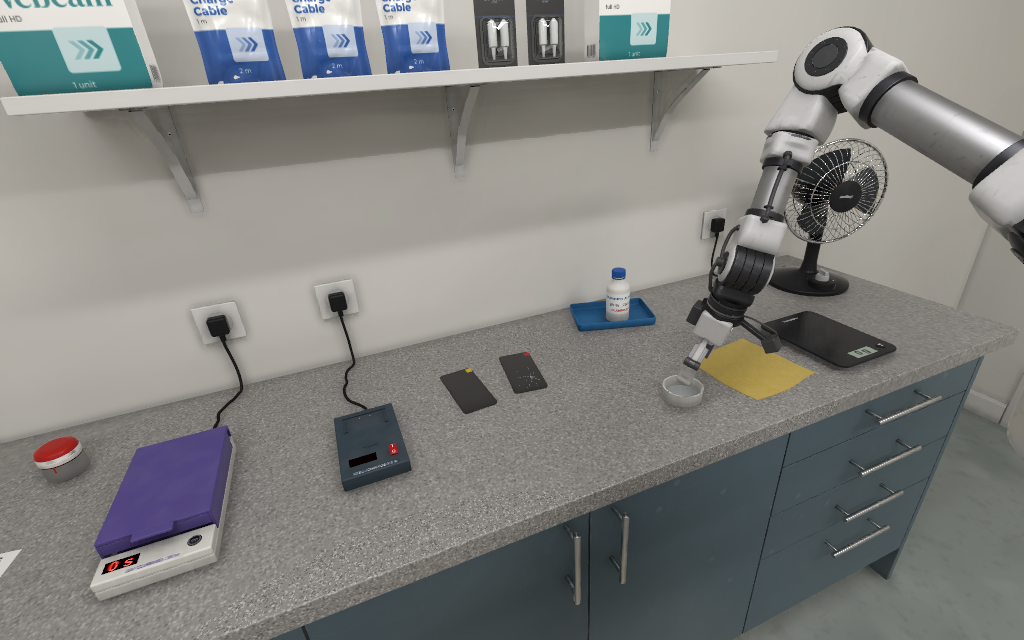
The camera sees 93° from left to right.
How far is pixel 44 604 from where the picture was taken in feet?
2.09

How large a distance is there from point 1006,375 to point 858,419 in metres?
1.70

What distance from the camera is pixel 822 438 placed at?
1.03m

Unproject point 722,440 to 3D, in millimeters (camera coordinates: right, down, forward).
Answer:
(363, 208, 833)

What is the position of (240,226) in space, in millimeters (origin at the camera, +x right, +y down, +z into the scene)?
(-546, -188, 971)

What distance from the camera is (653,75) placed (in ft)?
3.89

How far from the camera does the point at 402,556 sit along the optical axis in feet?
2.19

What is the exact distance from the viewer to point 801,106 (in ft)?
2.36

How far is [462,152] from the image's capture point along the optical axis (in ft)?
3.47

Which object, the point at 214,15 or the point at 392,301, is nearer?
the point at 214,15

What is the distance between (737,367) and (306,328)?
3.134ft

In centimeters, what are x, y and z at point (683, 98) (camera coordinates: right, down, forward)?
(44.1, -56.9, 124.1)

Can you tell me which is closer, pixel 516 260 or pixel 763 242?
pixel 763 242

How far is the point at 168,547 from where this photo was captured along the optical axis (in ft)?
2.18

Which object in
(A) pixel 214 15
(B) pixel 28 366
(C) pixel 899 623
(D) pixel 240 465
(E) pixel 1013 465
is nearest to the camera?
(A) pixel 214 15

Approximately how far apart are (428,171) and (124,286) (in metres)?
0.64

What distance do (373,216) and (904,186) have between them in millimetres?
1836

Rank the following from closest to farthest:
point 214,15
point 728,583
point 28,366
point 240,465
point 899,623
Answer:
point 214,15, point 240,465, point 28,366, point 728,583, point 899,623

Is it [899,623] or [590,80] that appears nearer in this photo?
[590,80]

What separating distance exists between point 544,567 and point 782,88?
1379 mm

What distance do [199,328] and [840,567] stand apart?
5.693ft

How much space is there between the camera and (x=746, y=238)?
751 millimetres

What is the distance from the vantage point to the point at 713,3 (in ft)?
3.85
